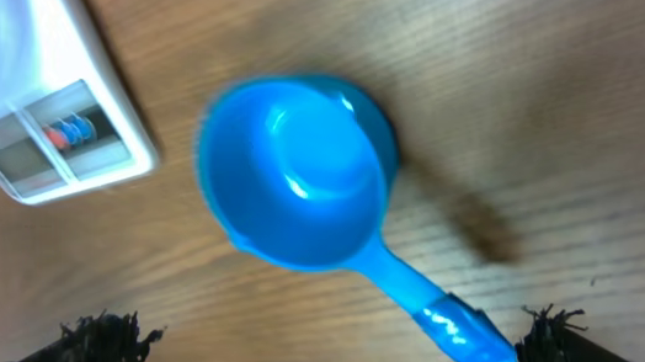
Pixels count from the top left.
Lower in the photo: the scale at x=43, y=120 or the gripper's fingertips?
The gripper's fingertips
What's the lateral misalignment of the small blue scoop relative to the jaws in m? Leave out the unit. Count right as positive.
-0.019
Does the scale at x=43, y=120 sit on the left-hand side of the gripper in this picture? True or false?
True
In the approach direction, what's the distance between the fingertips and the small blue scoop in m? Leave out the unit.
0.117
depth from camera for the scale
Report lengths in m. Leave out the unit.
0.254
